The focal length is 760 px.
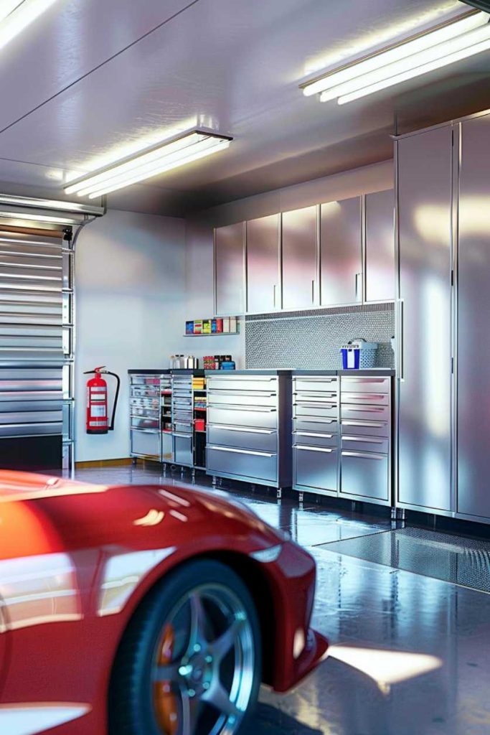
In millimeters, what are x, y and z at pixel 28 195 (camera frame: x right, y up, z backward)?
(-2383, 1890, -8391)

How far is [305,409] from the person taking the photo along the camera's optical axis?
664 centimetres

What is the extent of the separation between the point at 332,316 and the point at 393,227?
4.70 feet

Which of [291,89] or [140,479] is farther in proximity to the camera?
[140,479]

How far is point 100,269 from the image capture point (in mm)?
9227

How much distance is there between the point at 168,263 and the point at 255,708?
8.15 meters

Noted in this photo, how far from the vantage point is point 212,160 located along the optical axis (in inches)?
288

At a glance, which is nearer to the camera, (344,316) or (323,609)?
(323,609)

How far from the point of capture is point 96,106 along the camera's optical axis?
18.6ft

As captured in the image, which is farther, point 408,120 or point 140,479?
point 140,479

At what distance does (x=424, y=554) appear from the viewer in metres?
4.63

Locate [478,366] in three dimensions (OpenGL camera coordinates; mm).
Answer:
(1568, 7, -5129)

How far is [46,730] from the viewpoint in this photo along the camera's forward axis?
1546mm

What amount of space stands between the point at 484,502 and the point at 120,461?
205 inches

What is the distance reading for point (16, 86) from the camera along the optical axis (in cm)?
525

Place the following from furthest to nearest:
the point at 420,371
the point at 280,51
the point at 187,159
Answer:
1. the point at 187,159
2. the point at 420,371
3. the point at 280,51

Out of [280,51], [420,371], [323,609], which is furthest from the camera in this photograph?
[420,371]

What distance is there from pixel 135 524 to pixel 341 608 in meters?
2.00

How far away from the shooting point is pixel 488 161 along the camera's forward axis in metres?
5.04

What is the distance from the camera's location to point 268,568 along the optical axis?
2.00 meters

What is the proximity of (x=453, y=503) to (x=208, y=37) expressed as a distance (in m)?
3.40

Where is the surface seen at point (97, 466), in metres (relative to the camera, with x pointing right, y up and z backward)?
(-1.74, -1.17, -9.02)

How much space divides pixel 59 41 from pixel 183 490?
347 cm
